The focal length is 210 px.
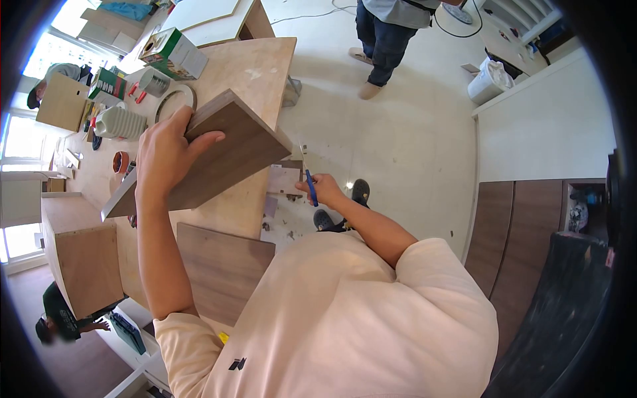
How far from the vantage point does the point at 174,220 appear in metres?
0.61

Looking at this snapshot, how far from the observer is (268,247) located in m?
0.57

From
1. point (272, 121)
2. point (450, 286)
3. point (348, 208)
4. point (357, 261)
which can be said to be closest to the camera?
point (450, 286)

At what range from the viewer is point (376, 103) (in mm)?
1265

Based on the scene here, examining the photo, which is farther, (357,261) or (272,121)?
(272,121)

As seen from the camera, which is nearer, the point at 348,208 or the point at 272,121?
the point at 348,208

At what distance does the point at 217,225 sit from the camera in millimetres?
594

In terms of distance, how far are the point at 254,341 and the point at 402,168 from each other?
1.33 metres

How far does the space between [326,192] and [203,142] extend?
1.088 ft

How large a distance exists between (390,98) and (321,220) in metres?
1.00

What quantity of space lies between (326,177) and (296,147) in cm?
90.9

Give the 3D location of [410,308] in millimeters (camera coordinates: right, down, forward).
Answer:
(111, 121, 187)

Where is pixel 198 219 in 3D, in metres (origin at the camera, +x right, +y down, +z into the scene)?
(-0.370, 0.060, 0.598)

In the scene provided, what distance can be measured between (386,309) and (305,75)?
1.57 metres

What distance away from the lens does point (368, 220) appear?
442 mm

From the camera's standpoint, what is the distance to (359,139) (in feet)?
4.29

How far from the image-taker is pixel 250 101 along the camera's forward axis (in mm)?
582

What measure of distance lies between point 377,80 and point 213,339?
1.47m

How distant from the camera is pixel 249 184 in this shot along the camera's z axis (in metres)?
0.58

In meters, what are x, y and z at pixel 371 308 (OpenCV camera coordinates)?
(0.071, 0.127, 0.209)

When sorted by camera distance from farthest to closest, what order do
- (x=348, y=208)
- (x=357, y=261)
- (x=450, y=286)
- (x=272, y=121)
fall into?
(x=272, y=121) → (x=348, y=208) → (x=357, y=261) → (x=450, y=286)

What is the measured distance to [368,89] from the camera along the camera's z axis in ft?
3.99

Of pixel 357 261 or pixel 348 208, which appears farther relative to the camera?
pixel 348 208
